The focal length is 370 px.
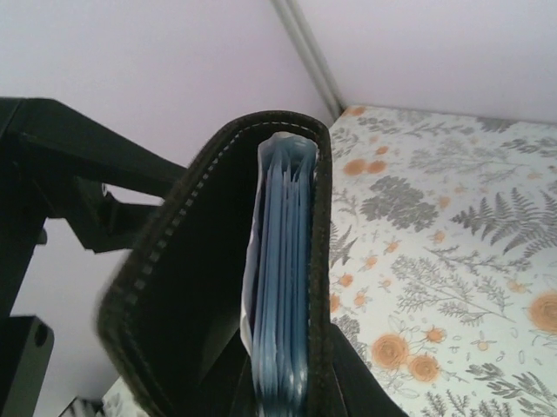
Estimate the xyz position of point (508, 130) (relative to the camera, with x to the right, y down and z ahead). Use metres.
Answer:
(0.337, -0.114, 0.537)

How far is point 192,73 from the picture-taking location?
0.596 metres

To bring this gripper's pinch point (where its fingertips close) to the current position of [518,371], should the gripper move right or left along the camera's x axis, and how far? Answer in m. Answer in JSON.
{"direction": "right", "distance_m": 0.229}

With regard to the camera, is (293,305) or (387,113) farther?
(387,113)

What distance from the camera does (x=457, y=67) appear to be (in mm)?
545

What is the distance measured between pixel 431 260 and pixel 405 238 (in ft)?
0.168

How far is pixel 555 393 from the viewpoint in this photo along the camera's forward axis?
0.329 metres

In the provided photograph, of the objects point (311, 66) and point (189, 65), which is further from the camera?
point (311, 66)

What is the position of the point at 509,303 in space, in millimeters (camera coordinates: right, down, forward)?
(249, 103, 394)

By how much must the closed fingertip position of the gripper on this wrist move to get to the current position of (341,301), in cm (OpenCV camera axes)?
(8.1, 9.0, 40.3)

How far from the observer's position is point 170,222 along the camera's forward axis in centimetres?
7.5

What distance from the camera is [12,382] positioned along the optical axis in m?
0.112

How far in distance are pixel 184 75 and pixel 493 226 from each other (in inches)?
19.40

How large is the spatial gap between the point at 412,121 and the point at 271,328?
660 millimetres

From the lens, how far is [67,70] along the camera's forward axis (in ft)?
1.613

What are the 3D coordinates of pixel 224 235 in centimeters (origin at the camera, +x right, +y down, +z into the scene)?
(-1.3, 0.7, 9.1)

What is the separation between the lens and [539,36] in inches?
17.20

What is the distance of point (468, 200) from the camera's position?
497 mm

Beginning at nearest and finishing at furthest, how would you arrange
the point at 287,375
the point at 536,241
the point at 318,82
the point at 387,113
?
the point at 287,375
the point at 536,241
the point at 387,113
the point at 318,82

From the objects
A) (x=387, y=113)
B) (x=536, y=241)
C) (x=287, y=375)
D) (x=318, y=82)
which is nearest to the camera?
(x=287, y=375)

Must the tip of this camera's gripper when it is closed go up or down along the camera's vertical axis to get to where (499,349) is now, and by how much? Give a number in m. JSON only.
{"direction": "down", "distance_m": 0.109}

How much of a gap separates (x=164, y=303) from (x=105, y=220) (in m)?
0.090

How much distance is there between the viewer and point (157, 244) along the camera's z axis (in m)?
0.072

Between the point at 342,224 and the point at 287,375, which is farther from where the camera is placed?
the point at 342,224

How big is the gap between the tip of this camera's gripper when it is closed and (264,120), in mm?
58

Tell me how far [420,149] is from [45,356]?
58.1 centimetres

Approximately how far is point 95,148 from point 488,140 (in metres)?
0.569
